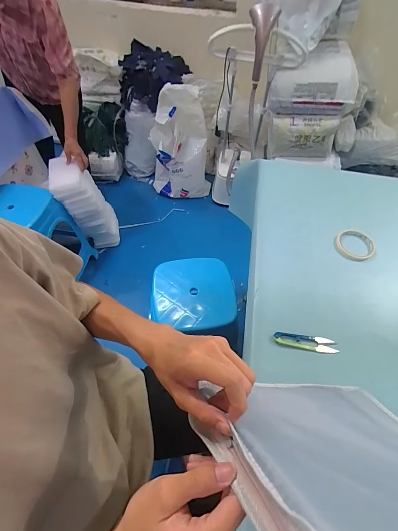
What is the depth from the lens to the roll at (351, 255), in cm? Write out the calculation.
Edge pixels: (334, 246), (374, 246)
Actual span parallel to the image plane: about 9.8 cm
Span in the image = 374 - 334 = 40 px
Focal length: about 270 px
Depth = focal length * actual span / span in the image = 270 * 9.8 / 40 = 66.2 cm
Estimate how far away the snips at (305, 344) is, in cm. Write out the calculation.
Edge pixels: (272, 339), (339, 351)
Actual span parallel to the image plane: about 12.6 cm
Span in the image = sqrt((339 - 272)^2 + (351 - 339)^2) = 68 px
Depth = focal length * actual span / span in the image = 270 * 12.6 / 68 = 50.0 cm
